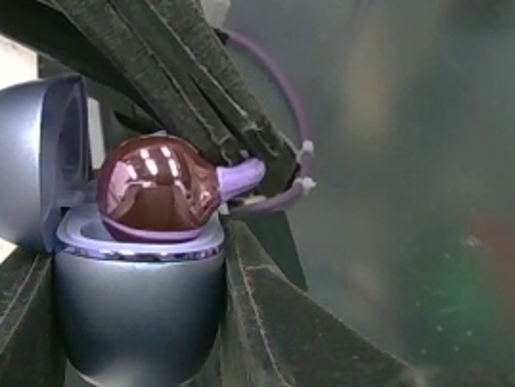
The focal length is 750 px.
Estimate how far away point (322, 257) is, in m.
0.48
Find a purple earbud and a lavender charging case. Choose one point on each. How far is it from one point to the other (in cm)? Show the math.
Purple earbud: pixel (161, 190), depth ~ 11.1 cm
Lavender charging case: pixel (140, 305), depth ~ 10.0 cm
Offset across the image ~ 1.5 cm
Depth offset = 11.1 - 10.0 = 1.1 cm
Distance = sqrt(offset across the image**2 + depth offset**2) = sqrt(1.5**2 + 1.1**2) = 1.9 cm
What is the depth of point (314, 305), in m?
0.10
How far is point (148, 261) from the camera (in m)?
0.11
